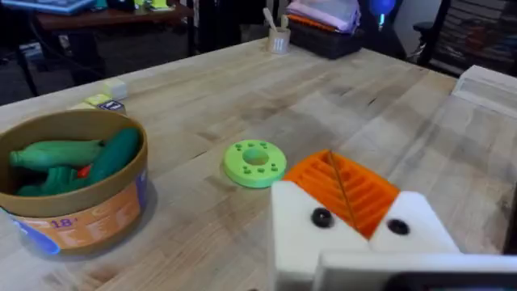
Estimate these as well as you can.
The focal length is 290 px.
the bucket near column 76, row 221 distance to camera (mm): 251
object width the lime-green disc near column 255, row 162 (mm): 88
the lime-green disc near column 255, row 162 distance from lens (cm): 42.9
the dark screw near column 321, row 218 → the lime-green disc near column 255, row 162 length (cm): 32.2
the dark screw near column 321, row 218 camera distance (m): 0.108
